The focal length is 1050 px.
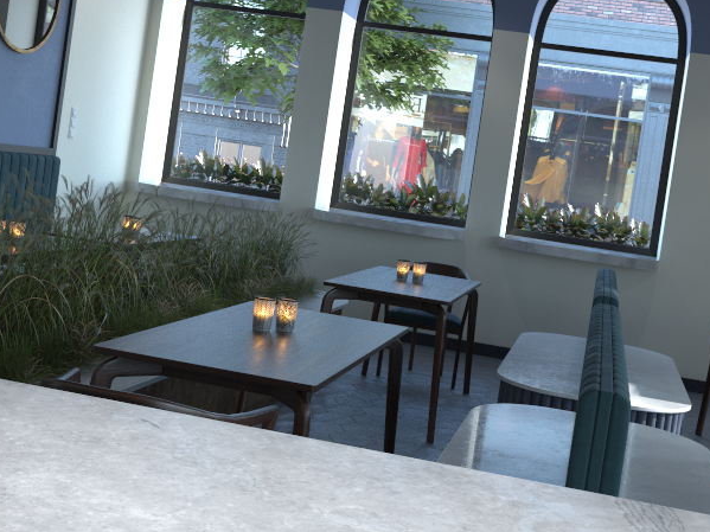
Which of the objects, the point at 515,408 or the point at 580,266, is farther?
the point at 580,266

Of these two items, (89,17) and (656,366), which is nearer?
(656,366)

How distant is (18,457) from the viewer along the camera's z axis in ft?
3.13

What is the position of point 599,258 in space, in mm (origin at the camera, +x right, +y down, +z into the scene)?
(1909, -54, 8131)

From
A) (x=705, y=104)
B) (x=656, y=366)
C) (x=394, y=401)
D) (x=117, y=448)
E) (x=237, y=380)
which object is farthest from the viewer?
(x=705, y=104)

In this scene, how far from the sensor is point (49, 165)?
789cm

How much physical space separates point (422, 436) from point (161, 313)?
64.9 inches

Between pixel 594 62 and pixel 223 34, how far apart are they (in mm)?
3360

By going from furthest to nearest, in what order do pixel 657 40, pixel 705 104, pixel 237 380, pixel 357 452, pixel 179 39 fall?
pixel 179 39
pixel 657 40
pixel 705 104
pixel 237 380
pixel 357 452

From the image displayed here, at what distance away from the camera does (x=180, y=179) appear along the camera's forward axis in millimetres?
9736

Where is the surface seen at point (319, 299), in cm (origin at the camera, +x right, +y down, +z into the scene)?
(-24, 22, 716)

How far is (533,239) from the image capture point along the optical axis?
874cm

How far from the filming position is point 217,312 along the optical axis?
4165mm

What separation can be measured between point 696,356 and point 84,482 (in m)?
7.96

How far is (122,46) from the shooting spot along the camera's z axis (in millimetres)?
8833

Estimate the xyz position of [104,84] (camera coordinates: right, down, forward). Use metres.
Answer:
(-2.04, -1.48, 8.66)

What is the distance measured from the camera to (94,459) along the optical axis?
0.98 meters

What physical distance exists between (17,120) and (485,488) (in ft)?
23.2

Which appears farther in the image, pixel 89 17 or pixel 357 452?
pixel 89 17

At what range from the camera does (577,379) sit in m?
5.52

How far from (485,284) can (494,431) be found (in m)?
4.59

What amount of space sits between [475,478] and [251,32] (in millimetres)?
8826

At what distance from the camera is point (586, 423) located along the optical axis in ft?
8.22
